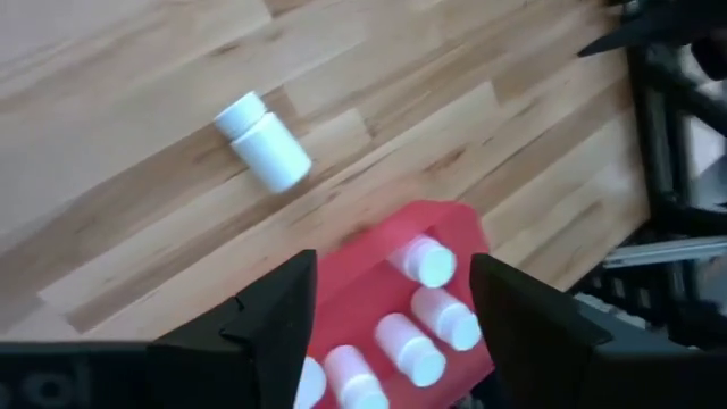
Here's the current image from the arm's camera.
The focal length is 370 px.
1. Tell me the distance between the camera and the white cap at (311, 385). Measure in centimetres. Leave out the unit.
29.3
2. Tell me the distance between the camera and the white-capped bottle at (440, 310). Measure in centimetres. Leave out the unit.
35.5
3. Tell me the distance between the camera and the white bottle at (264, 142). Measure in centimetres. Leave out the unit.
26.4
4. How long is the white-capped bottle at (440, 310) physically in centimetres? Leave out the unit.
7.7
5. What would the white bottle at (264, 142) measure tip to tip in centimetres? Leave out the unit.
7.0
